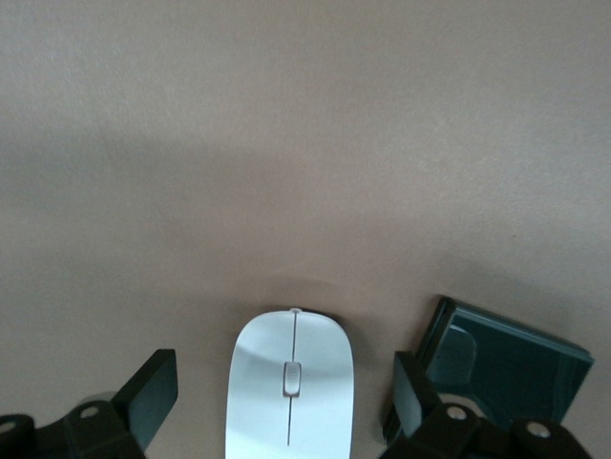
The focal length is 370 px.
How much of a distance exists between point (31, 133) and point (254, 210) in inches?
4.07

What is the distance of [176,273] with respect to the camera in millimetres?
173

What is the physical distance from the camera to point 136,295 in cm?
17.4

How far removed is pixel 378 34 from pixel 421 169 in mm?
60

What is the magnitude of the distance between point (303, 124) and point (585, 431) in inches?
8.19

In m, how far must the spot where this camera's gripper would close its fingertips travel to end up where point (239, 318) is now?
0.034

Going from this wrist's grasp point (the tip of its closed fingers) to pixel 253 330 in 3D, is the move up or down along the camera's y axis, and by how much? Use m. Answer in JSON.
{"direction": "up", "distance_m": 0.020}

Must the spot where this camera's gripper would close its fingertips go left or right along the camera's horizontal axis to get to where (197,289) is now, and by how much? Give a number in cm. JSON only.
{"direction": "left", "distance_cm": 4.2}

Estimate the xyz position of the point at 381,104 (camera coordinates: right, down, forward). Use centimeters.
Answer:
(3.2, -5.6, 16.1)

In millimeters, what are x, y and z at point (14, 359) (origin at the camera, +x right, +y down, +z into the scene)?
(-143, 61, 179)

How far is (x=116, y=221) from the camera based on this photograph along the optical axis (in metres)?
0.168

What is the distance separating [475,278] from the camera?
17.4cm

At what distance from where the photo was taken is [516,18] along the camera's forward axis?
0.508 ft

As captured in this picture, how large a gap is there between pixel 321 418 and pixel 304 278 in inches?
2.39

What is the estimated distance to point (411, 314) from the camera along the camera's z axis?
0.177m

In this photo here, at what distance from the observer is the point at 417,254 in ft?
0.564

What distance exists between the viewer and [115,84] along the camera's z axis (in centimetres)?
15.8

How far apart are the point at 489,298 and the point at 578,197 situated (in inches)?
2.40

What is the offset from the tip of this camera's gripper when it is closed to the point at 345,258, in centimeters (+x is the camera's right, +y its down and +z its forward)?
(2.7, -5.1, 0.8)

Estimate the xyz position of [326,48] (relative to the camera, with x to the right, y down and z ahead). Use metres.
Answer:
(0.007, -0.079, 0.156)

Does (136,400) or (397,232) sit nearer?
(136,400)

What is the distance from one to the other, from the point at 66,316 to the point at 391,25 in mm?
199

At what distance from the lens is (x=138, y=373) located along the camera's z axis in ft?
0.427

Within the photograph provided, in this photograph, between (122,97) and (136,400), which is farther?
(122,97)
